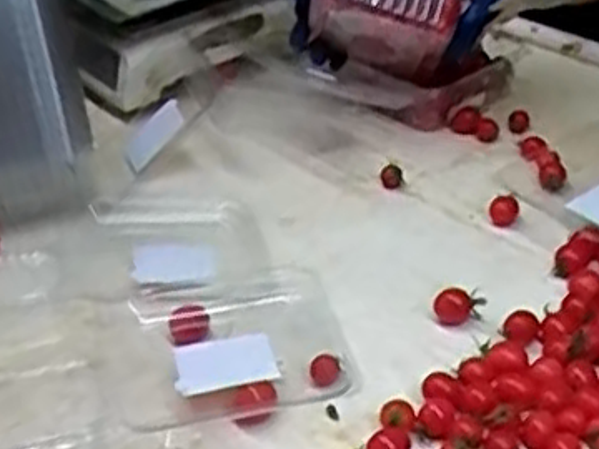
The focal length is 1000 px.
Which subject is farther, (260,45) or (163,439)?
(260,45)

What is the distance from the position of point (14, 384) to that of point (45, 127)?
0.798 feet

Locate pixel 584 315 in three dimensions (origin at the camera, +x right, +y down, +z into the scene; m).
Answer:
(0.225, 0.071, 0.782)

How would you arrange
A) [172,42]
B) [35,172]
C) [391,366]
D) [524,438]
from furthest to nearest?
[172,42]
[35,172]
[391,366]
[524,438]

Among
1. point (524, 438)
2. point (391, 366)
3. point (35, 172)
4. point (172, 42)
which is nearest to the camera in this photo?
point (524, 438)

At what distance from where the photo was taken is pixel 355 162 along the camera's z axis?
3.288ft

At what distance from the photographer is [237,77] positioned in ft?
3.759

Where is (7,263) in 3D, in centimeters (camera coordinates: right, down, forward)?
(-26.6, 3.6, 91.7)

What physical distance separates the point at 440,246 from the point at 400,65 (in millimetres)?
225

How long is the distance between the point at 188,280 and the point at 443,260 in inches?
9.02

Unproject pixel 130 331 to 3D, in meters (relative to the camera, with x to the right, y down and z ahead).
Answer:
(-0.137, 0.087, 0.814)

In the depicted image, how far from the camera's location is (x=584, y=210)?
912 mm

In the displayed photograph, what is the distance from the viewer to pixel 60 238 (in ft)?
3.052

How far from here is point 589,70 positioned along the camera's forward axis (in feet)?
3.764

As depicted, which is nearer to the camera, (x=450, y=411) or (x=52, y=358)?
(x=450, y=411)

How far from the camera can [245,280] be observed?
2.713ft

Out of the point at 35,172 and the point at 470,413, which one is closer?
the point at 470,413

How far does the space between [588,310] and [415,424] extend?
0.182 meters

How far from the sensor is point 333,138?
104.5 cm

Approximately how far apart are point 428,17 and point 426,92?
9.3cm

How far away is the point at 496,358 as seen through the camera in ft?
2.456

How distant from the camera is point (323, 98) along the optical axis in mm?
1121

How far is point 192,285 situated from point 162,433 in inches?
6.25
